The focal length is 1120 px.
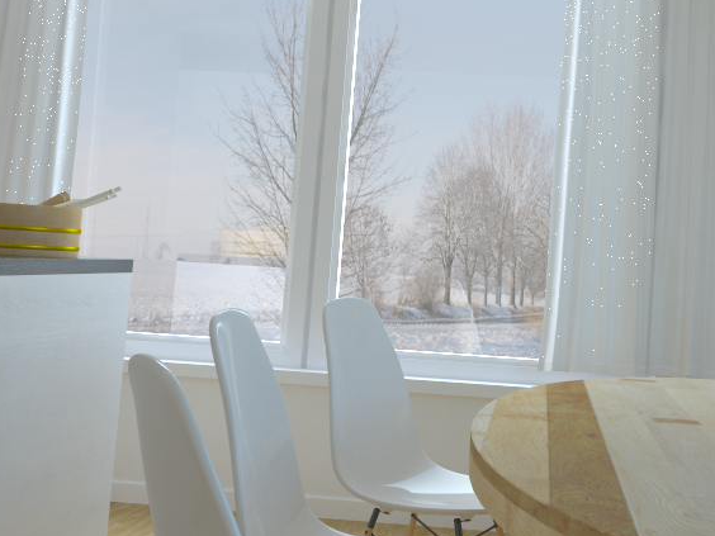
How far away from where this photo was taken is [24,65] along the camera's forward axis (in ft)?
15.0

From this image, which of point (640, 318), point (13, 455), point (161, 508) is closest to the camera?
point (161, 508)

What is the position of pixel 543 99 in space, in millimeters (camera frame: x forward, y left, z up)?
(4415, -741, 671)

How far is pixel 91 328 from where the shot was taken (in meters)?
3.25

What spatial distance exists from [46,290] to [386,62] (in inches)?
79.4

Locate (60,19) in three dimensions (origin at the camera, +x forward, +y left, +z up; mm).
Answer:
(4622, 1208, 1013)

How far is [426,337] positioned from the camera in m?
4.50

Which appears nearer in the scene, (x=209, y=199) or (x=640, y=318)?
(x=640, y=318)

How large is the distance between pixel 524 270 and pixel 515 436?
2.58 metres

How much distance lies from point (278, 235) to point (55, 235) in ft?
4.85

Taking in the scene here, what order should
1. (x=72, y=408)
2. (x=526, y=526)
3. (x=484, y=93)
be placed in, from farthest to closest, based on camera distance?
1. (x=484, y=93)
2. (x=72, y=408)
3. (x=526, y=526)

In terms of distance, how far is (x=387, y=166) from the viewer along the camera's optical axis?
4519mm

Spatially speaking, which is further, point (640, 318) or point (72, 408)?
point (640, 318)

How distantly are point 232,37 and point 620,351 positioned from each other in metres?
2.01

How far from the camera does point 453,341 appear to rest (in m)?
4.48

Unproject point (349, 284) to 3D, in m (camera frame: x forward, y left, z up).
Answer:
(4.55, 0.03, -0.06)

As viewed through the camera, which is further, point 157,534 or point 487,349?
point 487,349

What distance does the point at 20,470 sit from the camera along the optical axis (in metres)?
2.91

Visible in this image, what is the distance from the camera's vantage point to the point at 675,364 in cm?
415

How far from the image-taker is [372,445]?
2.83m

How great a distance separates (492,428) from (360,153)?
105 inches

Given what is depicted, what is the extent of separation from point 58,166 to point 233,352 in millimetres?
2752

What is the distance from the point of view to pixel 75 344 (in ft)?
10.3
